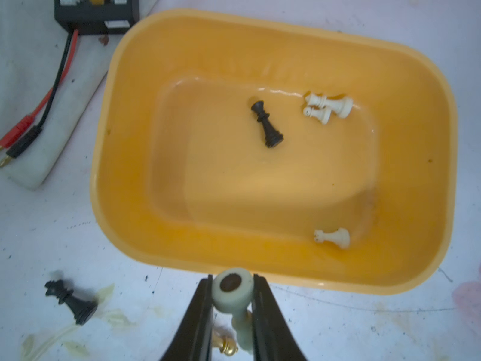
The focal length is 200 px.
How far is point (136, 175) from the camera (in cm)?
17.5
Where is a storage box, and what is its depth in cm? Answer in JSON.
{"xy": [409, 156], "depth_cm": 16.8}
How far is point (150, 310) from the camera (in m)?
0.188
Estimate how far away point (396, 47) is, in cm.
14.4
